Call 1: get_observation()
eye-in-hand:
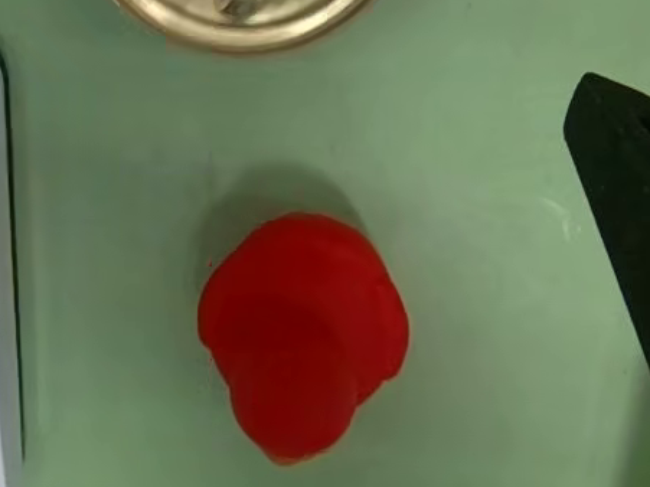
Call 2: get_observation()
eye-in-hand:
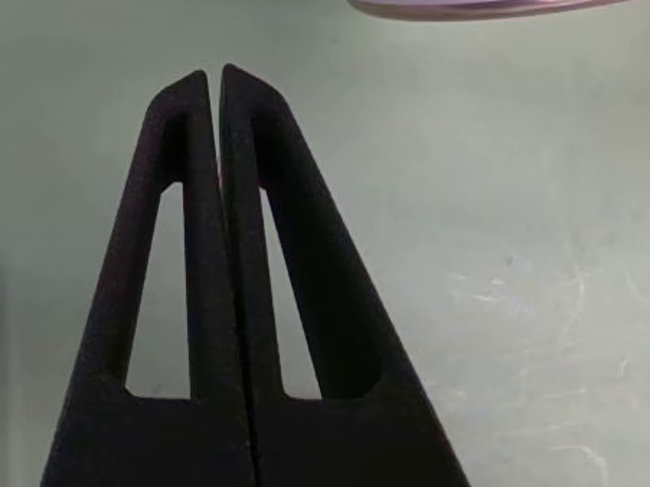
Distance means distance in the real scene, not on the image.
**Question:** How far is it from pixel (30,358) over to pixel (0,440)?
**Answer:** 22 mm

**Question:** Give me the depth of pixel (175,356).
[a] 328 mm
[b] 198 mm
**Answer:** [b]

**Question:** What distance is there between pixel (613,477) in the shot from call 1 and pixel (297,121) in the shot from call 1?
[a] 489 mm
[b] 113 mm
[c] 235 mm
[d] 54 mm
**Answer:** [b]

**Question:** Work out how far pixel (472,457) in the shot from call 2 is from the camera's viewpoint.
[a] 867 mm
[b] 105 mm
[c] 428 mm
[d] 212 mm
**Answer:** [d]

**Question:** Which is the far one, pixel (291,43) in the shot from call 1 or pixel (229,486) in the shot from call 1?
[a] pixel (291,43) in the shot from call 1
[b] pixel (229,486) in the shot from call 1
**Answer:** [b]

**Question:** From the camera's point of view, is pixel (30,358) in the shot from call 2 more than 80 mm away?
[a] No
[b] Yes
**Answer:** [b]

